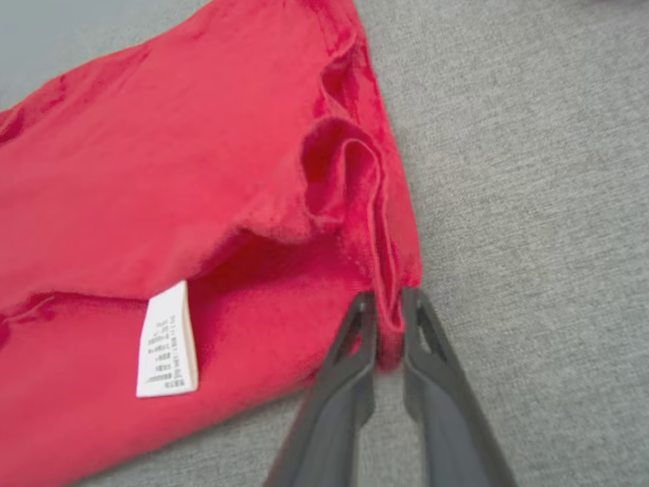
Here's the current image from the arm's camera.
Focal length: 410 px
Please estimate the real-world length of the white care label, taking its longest visible dimension. Use a full sentence.
Along its longest axis, the white care label measures 3.5 centimeters.
The garment @ (194, 163) vs the white care label, which is nearer the lens? Use a full sentence.
Comparing the garment @ (194, 163) and the white care label, the smaller distance from the camera belongs to the white care label.
